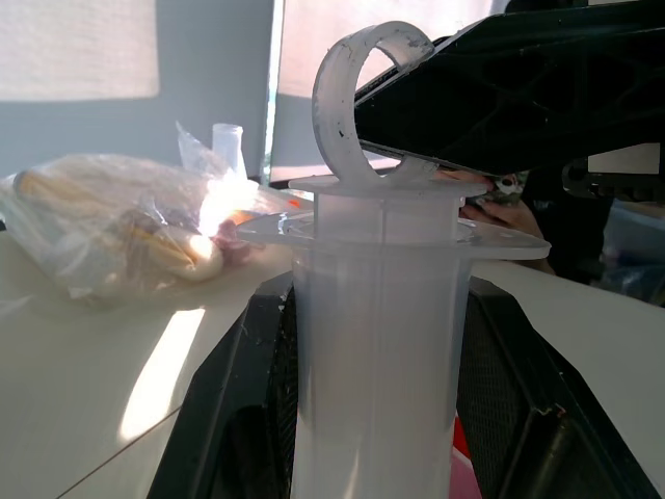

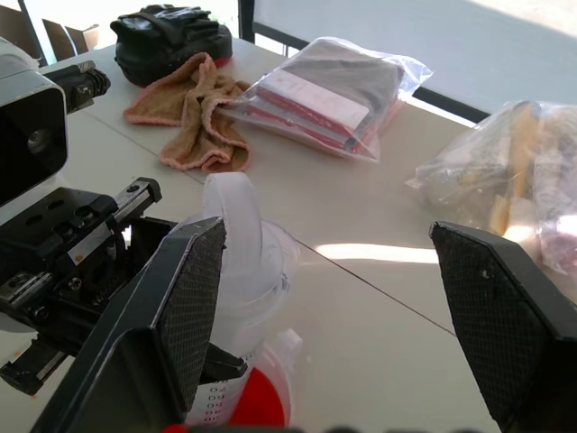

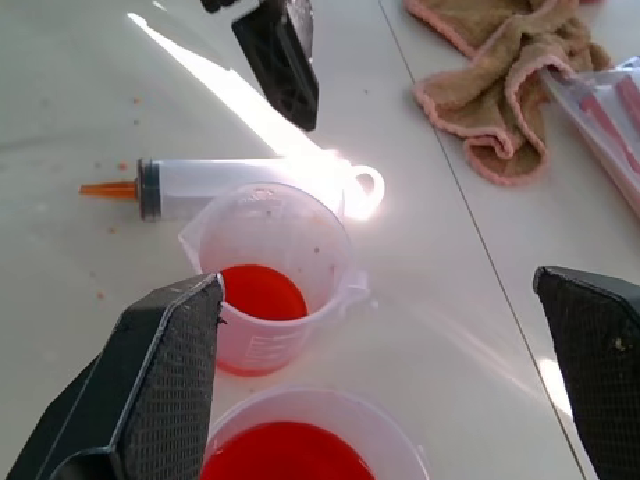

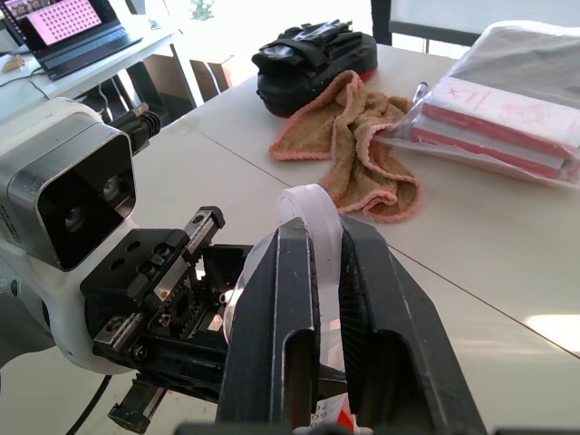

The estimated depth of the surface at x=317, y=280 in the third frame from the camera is 304mm.
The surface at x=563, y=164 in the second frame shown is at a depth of 400mm.
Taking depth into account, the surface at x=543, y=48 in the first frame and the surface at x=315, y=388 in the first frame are 77mm apart.
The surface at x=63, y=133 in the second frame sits 125mm from the camera.
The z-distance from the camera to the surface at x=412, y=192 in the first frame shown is 75mm.
